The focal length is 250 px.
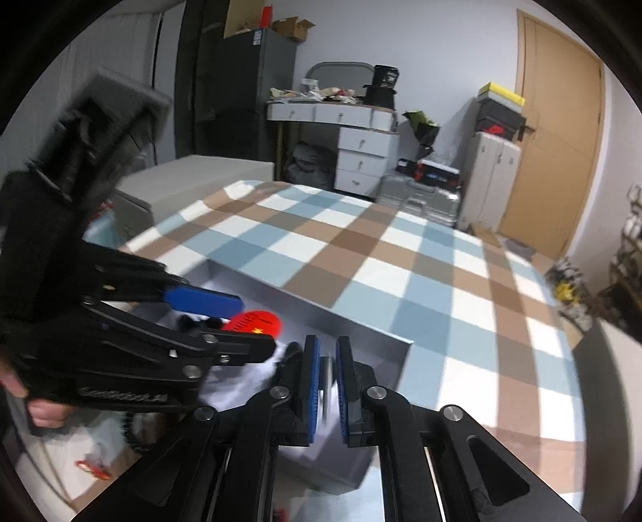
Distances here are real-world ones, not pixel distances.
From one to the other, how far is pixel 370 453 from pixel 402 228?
0.405 m

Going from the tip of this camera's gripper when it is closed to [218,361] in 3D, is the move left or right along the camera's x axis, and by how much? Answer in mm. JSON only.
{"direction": "left", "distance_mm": 53}

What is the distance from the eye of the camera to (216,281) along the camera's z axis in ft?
0.677

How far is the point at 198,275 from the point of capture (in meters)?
0.194

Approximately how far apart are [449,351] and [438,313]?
0.055 metres

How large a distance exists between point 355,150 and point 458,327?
1514 mm

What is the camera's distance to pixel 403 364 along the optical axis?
0.444 feet

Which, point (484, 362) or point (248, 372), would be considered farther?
point (484, 362)

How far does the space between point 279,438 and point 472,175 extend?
1564mm

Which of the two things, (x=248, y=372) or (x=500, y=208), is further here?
(x=500, y=208)

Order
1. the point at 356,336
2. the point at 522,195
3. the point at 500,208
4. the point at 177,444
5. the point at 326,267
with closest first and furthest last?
the point at 177,444 → the point at 356,336 → the point at 326,267 → the point at 500,208 → the point at 522,195

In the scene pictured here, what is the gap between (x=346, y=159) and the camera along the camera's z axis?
5.015 feet

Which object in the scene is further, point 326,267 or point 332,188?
point 332,188

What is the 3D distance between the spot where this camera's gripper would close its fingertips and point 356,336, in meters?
0.039

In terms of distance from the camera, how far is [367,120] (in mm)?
1312

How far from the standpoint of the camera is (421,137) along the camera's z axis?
4.755 feet

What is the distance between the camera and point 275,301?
0.182 meters

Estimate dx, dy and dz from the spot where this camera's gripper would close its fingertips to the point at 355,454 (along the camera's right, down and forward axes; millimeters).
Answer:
(17, 78, 2)

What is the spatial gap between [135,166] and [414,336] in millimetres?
1820

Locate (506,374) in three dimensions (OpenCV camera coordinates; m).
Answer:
(0.185, 0.098, 0.194)

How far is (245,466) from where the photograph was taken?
4.5 cm

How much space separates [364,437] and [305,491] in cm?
10.2

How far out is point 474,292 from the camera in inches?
11.88

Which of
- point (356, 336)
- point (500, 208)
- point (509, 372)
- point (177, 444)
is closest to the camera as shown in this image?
point (177, 444)

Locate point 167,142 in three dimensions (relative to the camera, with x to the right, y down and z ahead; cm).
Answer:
(-185.1, -157.4, 208.9)

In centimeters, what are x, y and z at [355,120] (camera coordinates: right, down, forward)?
(17.4, -100.6, 133.5)

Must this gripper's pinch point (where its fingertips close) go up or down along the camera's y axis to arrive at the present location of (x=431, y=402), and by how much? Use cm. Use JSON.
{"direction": "down", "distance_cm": 6.6}
